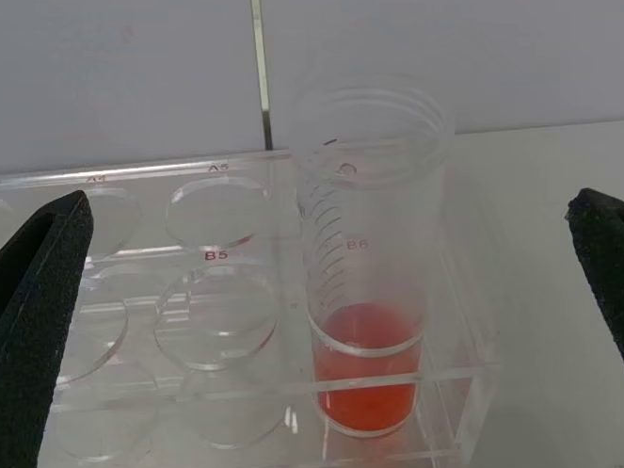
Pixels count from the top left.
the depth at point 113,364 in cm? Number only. 21
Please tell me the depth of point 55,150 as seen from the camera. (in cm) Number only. 30
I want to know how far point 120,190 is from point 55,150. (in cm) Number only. 4
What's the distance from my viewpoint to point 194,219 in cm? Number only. 27
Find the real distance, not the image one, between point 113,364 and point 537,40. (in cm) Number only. 24
